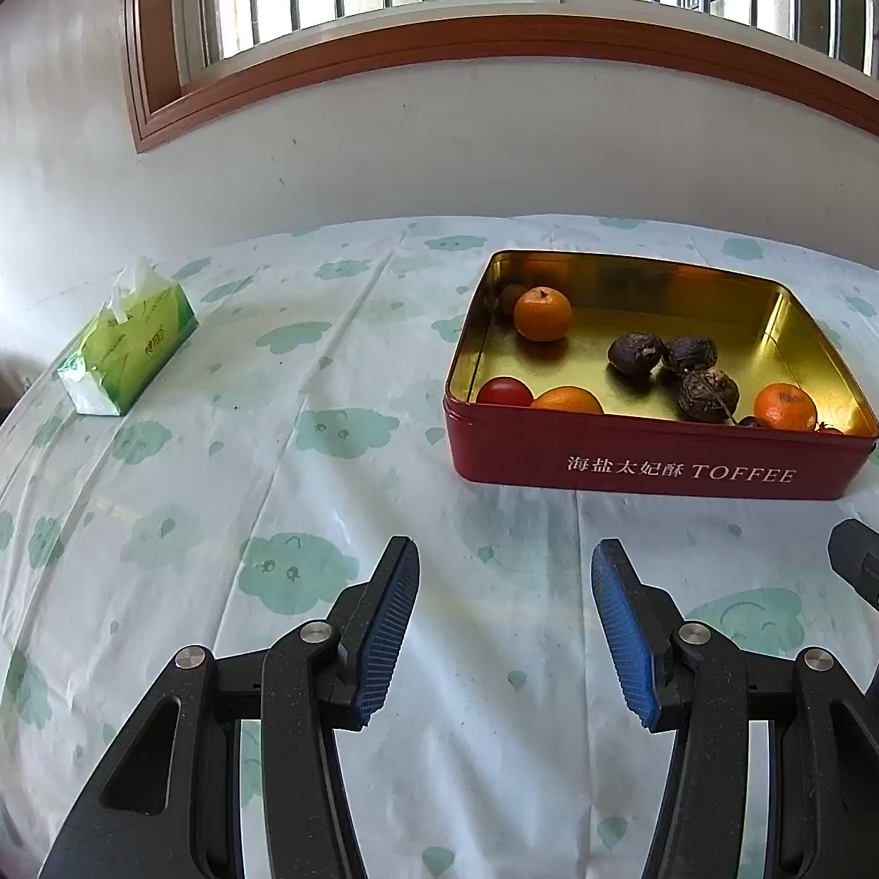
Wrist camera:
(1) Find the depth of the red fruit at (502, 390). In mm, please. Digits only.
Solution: 233
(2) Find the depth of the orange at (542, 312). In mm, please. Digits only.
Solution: 288
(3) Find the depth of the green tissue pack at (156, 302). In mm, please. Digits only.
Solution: 296
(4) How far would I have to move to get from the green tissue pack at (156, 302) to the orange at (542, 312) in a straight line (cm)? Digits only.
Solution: 34.4
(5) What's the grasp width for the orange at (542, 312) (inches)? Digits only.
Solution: 1.6
